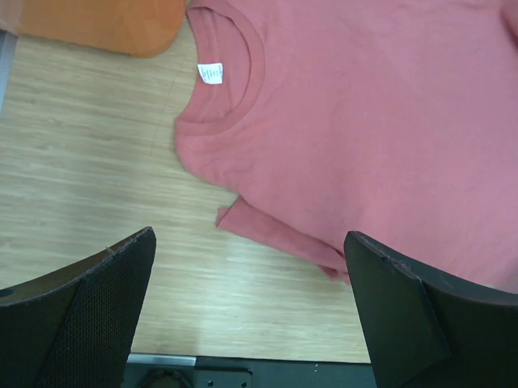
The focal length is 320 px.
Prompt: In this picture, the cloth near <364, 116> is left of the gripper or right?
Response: Right.

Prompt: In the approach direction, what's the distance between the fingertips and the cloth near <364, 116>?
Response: Around 11.6 in forward.

